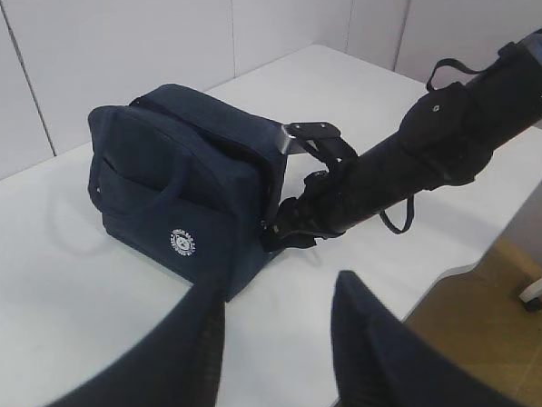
- Find the depth of the surface at (198,56). Measure in centimeters. Reply in plain English.
- Looks like 82.2 cm.
- Please tell me the depth of the surface at (540,290) as seen from the camera. Measure in centimeters. Reply in plain English.
- Roughly 135.6 cm.
- Checking: how far is the surface at (316,294) from my camera right now (centimeters)? Reply in plain English.
- About 54.5 cm from the camera.
- Can you tell if the surface at (505,238) is more than 89 cm away from the camera? (yes/no)
- yes
